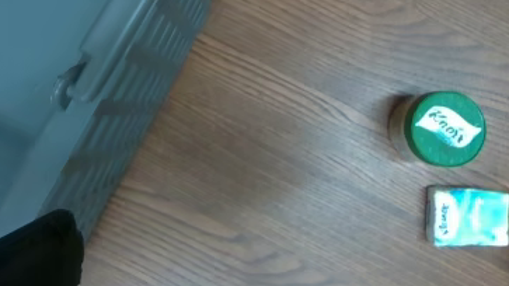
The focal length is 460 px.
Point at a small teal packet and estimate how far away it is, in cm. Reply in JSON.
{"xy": [467, 213], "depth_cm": 43.6}
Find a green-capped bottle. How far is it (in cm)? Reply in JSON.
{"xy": [436, 122], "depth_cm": 38.8}
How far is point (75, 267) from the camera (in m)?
0.094
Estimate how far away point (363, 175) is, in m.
0.464
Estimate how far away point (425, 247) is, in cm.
45.9
